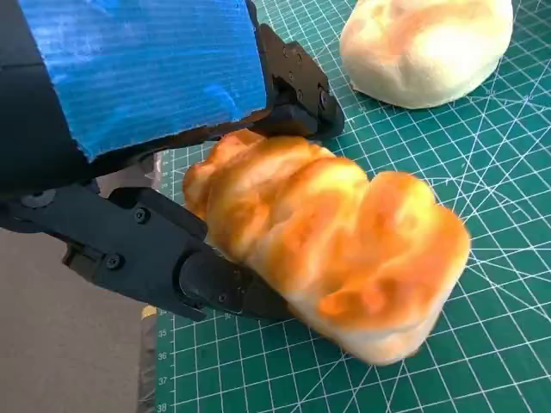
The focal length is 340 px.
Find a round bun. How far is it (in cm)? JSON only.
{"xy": [426, 46], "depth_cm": 14.7}
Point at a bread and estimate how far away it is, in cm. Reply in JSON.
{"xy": [328, 232], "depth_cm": 10.2}
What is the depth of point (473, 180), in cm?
14.2
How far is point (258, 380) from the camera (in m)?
0.12
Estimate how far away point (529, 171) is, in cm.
13.6
